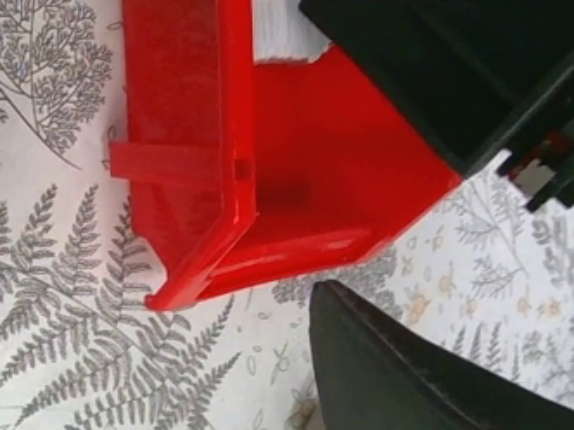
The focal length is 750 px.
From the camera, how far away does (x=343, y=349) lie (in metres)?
0.130

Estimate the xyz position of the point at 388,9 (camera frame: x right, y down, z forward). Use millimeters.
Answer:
(29, -61, 226)

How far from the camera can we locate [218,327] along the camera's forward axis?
0.333m

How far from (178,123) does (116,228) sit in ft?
0.190

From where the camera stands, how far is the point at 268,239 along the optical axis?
29.1 centimetres

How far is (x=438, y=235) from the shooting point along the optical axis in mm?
440

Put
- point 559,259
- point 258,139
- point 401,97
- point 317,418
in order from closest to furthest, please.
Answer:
point 401,97 → point 258,139 → point 317,418 → point 559,259

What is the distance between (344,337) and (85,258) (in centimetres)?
17.6

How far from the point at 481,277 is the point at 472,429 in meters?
0.403

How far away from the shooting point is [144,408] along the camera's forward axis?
309 millimetres

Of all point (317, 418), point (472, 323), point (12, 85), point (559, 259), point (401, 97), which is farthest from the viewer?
point (559, 259)

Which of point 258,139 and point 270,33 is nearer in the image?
point 270,33

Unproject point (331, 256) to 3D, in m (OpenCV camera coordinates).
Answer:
(0.017, 0.017, 0.317)

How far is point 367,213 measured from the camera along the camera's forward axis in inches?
13.03

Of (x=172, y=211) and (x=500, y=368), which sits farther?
(x=500, y=368)

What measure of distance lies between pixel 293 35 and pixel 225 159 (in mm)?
65

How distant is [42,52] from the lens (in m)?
0.261

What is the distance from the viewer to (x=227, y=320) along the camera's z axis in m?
0.336

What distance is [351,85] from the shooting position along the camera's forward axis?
335 mm

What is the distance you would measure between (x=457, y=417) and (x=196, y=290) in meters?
0.185

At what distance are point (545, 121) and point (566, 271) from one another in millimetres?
359

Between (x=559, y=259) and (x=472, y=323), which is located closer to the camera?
(x=472, y=323)

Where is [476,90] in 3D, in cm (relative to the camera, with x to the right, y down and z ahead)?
(5.1, -3.5, 21.6)
